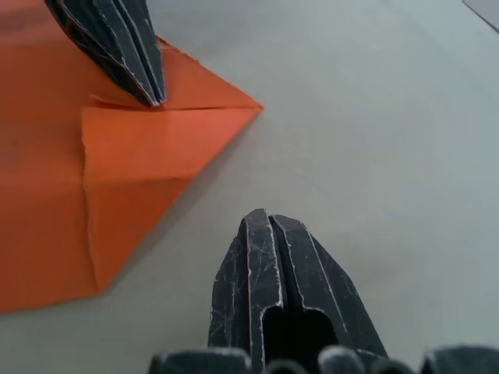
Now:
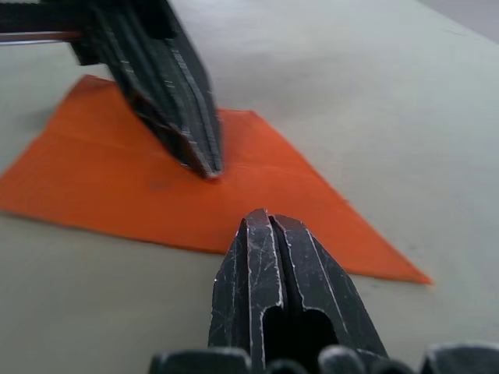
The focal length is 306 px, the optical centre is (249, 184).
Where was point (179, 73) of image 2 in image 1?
moved
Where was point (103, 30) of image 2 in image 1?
out of view
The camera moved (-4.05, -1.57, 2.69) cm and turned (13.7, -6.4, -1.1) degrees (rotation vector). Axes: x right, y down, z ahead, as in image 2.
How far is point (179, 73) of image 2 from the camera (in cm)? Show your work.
Same point in image 1: it moved, so can't triangulate
Estimated depth ≈ 11.1 cm
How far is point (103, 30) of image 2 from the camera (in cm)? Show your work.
Same point in image 1: out of view, so can't triangulate
Estimated depth ≈ 10.9 cm
